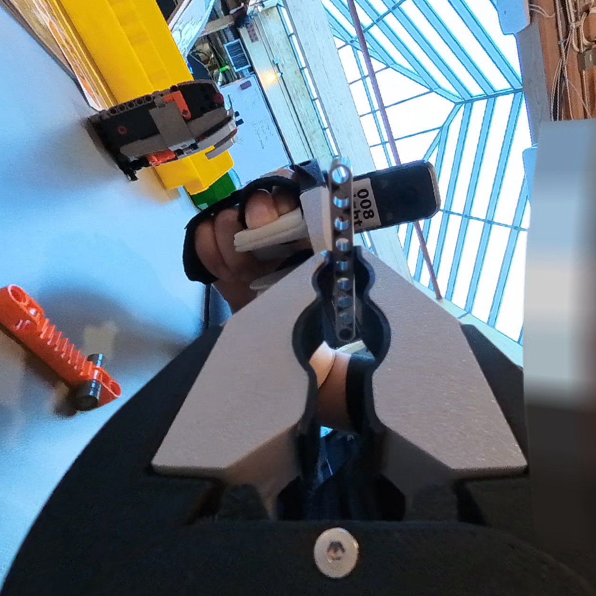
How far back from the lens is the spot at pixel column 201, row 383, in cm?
about 8.4 cm
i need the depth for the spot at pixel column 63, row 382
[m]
about 0.147 m
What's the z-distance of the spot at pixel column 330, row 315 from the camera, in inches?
about 5.5 in
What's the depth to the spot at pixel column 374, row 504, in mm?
about 334 mm
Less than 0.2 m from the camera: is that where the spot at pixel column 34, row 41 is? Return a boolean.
false
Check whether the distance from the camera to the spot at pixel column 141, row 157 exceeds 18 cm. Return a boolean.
true
